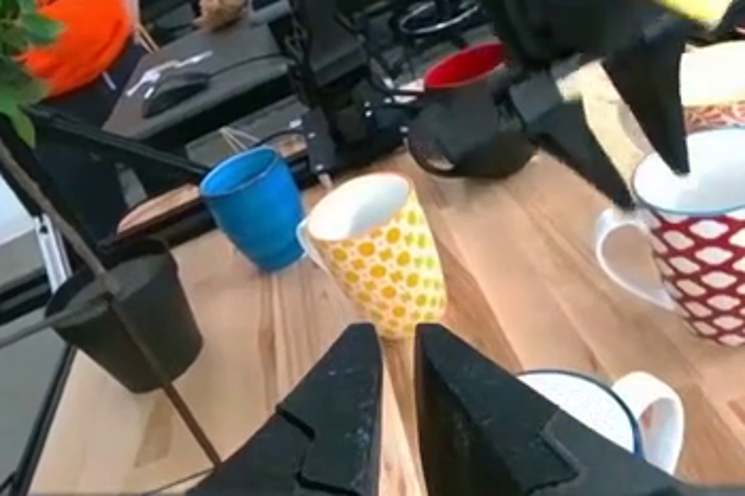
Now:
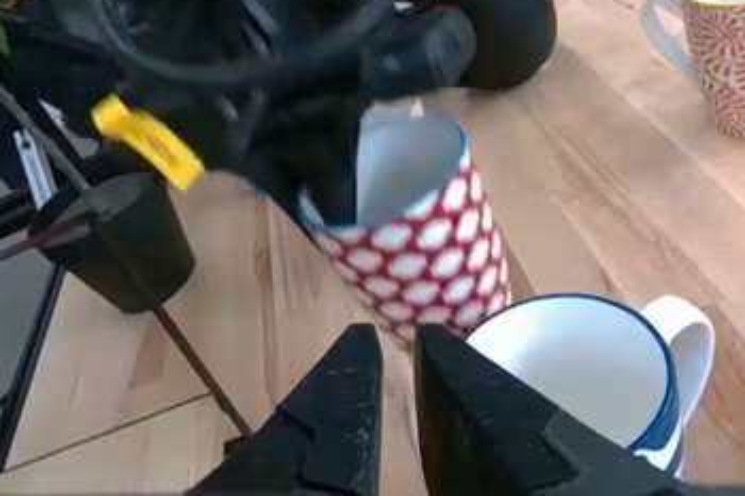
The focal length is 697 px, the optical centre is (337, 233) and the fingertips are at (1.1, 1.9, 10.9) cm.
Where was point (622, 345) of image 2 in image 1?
[594, 417]
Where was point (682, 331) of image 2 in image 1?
[650, 405]
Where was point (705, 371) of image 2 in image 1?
[676, 446]
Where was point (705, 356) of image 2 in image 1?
[675, 431]
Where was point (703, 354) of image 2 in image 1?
[673, 429]
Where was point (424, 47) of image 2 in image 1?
[423, 135]
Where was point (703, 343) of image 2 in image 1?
[672, 419]
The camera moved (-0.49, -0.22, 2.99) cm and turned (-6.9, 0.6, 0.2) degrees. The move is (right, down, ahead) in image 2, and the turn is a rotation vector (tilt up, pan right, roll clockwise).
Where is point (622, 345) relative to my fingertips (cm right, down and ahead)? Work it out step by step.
Match in image 1: (594, 417)
Lens distortion: small
With the camera's turn undone = (594, 417) rotated by (6.9, -0.6, -0.2) degrees = (580, 328)
Disparity in x = 580 - 622 = -42 px
Pixels from centre = 580 - 337 = 243 px
Depth = (focal length · move right - pixels from centre · move ahead) / disparity = (697 · (-0.49) - 243 · 2.99) / (-42) = (-341.53 - 726.57) / (-42) = -1068.1 / (-42) = 25.4 cm
Right of the camera = (x - centre x) · depth / focal length = (622 - 337) · 25.4 / 697 = 10.4 cm
Down from the camera = (y - centre y) · depth / focal length = (345 - 233) · 25.4 / 697 = 4.1 cm
Offset = (right, down, depth) - fingertips = (10.4, 4.1, 25.4) - (1.1, 1.9, 10.9) = (9.3, 2.2, 14.5) cm
If I closed now, would that point be between the fingertips? no
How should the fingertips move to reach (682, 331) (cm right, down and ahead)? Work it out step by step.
Match in image 1: (650, 405)
Lens distortion: small
With the camera's turn undone = (650, 405) rotated by (6.9, -0.6, -0.2) degrees = (635, 316)
Disparity in x = 635 - 682 = -47 px
Pixels from centre = 635 - 337 = 298 px
Depth = (focal length · move right - pixels from centre · move ahead) / disparity = (697 · (-0.49) - 298 · 2.99) / (-47) = (-341.53 - 891.02) / (-47) = -1232.55 / (-47) = 26.2 cm
Right of the camera = (x - centre x) · depth / focal length = (682 - 337) · 26.2 / 697 = 13.0 cm
Down from the camera = (y - centre y) · depth / focal length = (331 - 233) · 26.2 / 697 = 3.7 cm
Offset = (right, down, depth) - fingertips = (13.0, 3.7, 26.2) - (1.1, 1.9, 10.9) = (11.9, 1.8, 15.3) cm
If I closed now, would that point be between the fingertips? no
